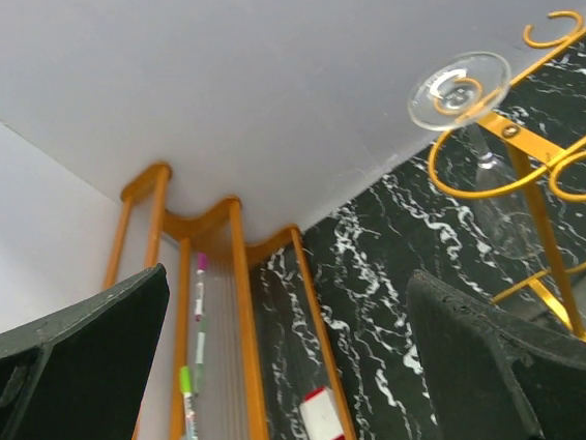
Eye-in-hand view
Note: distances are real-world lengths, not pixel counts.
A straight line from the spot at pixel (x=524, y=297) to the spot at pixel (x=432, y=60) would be 415 millimetres long.
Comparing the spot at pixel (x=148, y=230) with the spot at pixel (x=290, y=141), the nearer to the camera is the spot at pixel (x=148, y=230).
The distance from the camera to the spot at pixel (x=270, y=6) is 591 millimetres.
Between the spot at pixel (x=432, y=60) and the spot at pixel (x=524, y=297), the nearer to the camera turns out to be the spot at pixel (x=524, y=297).
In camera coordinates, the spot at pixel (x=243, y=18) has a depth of 591 millimetres.
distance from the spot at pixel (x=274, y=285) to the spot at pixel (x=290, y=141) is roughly 269 millimetres
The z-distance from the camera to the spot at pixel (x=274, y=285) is 771 millimetres.
